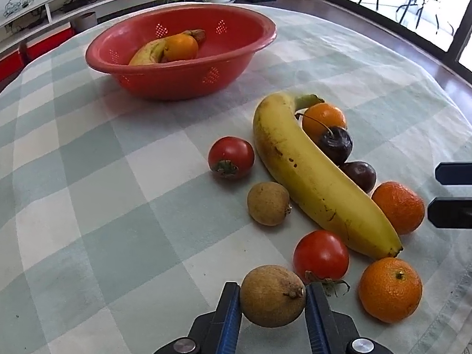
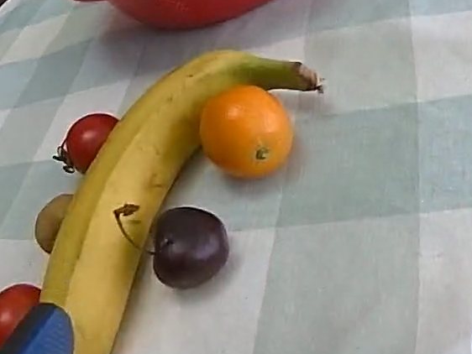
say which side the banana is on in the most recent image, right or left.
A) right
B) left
B
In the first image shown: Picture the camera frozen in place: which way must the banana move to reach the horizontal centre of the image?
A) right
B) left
B
